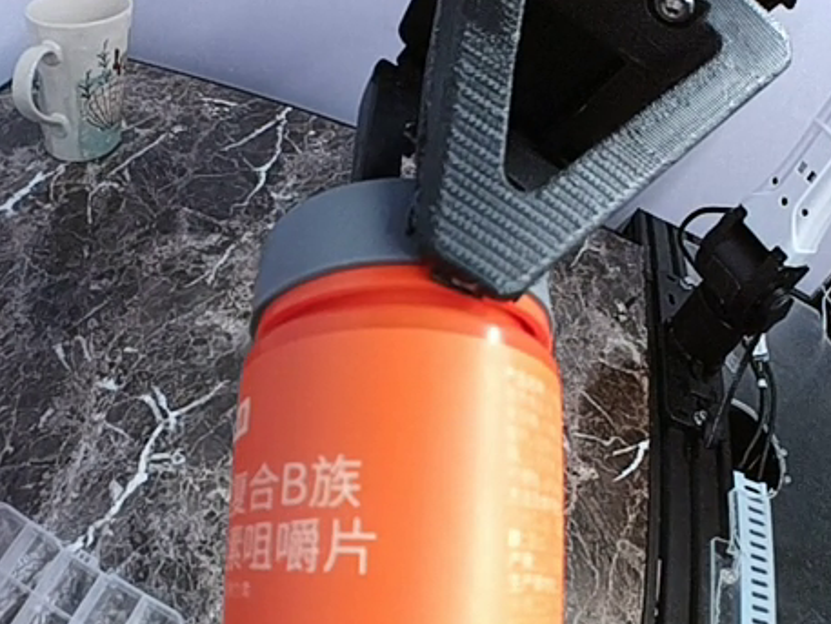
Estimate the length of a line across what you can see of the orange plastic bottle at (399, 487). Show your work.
Actual size ≈ 4.5 cm
Opposite edges: (234, 483), (561, 492)
Size in the image = √((561 - 234)² + (492 - 483)²) = 327 px
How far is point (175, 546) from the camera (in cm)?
32.5
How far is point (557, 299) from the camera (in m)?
0.534
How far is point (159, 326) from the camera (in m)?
0.415
